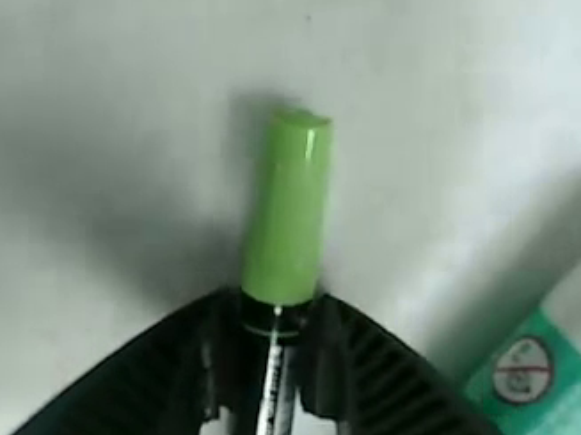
Would the spot at [18, 315] be more than 0.064 metres from the camera in this shot? Yes.
Please give distance of the light green cap @ [288, 203] from the spot at [31, 343]. (Unit: meters) Just the number. 0.046
Depth of the light green cap @ [288, 203] from the viewer in meters? Just the number. 0.117
How far back from the lens is the spot at [50, 377] in meters? Just the number. 0.130
